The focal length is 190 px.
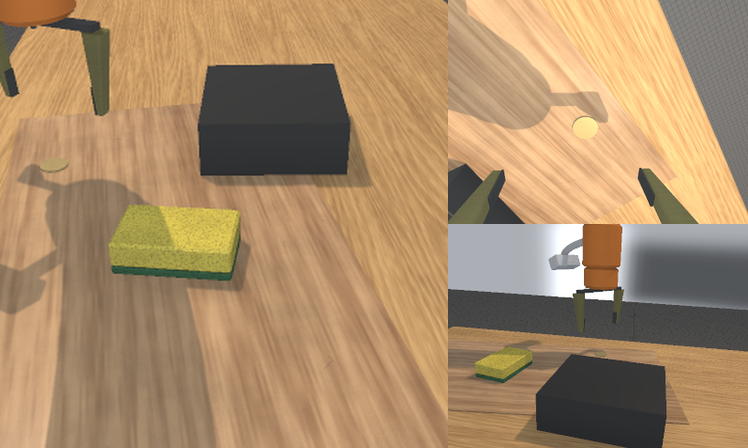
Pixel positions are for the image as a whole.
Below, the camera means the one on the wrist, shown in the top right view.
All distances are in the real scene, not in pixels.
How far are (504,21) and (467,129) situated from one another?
11.2cm

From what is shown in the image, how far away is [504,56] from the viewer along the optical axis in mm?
152

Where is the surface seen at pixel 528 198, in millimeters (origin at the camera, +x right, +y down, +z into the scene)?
(-85, 105, 225)

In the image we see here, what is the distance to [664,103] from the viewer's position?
19.0cm

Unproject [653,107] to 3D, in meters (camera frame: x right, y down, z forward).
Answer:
(0.053, -0.004, 0.191)

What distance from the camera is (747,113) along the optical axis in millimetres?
1027

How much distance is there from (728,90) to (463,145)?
1080 millimetres

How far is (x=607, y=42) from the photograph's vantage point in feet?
0.52

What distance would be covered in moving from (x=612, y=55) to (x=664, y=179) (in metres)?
0.16

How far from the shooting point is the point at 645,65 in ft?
0.56

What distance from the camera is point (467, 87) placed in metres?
0.16

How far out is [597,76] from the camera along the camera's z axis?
0.555 feet

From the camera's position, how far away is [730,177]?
0.792 feet
